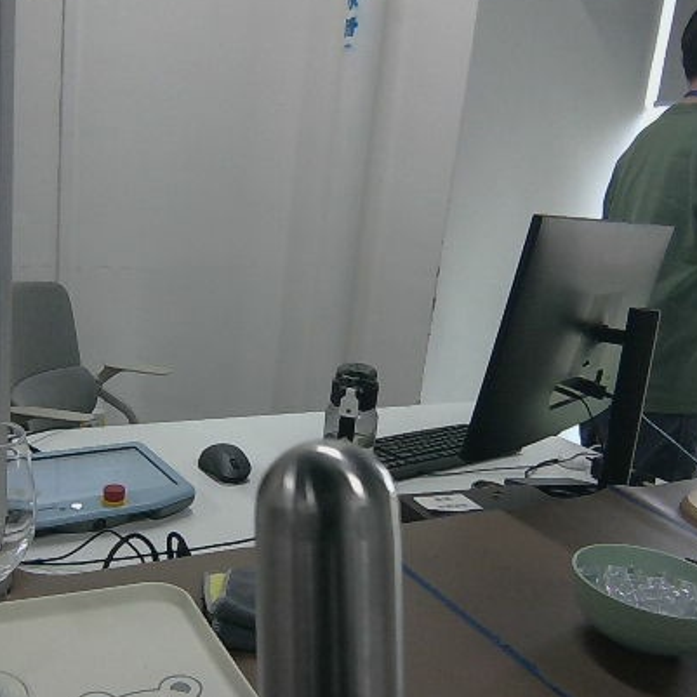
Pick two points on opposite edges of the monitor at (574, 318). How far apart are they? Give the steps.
Real size ~ 31.9 cm
Edge pixels: (551, 436), (594, 219)
Size in the image = sqrt((594 - 551)**2 + (436 - 219)**2) = 221 px
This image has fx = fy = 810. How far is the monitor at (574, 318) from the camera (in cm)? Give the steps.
Depth = focal length * real size / size in the image = 810 * 31.9 / 221 = 116.9 cm
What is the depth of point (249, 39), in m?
2.591
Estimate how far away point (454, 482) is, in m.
1.340
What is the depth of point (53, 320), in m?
2.245
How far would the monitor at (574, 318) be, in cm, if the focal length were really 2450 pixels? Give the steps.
Depth = focal length * real size / size in the image = 2450 * 31.9 / 221 = 353.6 cm
